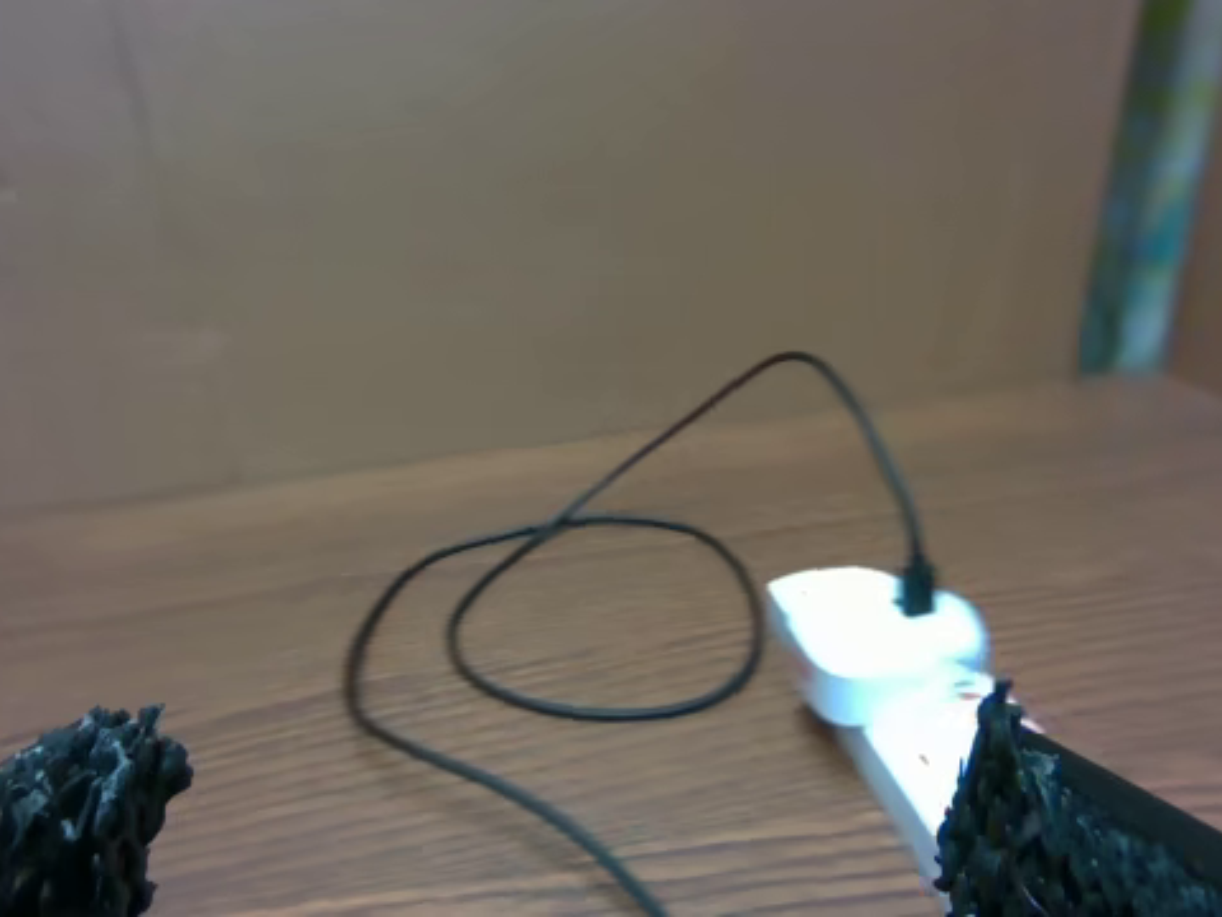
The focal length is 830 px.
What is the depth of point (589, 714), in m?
0.36
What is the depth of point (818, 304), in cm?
62.8
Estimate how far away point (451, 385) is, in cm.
62.0
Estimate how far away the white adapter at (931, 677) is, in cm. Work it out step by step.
Physical size: about 6.8 cm
Edge pixels: (840, 738), (986, 641)
Size in pixels = sqrt((986 - 840)^2 + (738 - 641)^2) = 175 px
Depth = focal length * physical size / size in pixels = 830 * 6.8 / 175 = 32.3 cm
